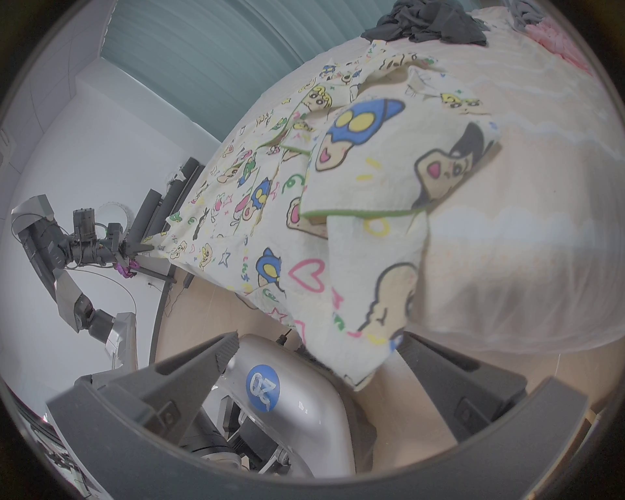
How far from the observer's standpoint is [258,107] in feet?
2.068

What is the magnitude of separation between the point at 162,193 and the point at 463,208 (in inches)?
104.50

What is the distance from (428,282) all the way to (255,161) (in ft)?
0.757

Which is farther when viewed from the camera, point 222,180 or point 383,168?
point 222,180

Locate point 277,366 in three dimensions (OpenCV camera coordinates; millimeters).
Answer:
(-68, 232, 292)

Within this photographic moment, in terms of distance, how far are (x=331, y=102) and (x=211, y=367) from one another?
264 millimetres

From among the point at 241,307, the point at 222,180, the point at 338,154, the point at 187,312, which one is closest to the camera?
the point at 338,154

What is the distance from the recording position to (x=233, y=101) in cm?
142.9

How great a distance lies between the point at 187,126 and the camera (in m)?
1.607

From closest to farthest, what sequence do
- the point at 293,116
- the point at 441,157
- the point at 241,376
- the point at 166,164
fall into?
1. the point at 441,157
2. the point at 293,116
3. the point at 241,376
4. the point at 166,164

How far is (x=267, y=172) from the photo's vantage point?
0.177 meters

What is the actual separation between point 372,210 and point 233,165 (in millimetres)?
291

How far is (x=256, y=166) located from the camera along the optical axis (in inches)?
7.86

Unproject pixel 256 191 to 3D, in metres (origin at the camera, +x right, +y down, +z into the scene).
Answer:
(-0.062, -0.066, 0.179)

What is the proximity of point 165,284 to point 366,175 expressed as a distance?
8.810ft

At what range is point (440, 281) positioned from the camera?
0.226 feet

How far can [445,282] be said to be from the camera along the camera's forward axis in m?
0.068

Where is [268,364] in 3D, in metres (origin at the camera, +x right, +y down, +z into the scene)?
(-0.090, 0.235, 0.299)

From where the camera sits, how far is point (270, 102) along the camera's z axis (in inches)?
20.20

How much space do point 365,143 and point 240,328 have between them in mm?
891

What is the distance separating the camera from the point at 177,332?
4.013 ft

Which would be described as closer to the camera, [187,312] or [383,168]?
[383,168]

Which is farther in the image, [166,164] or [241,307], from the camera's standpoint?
[166,164]
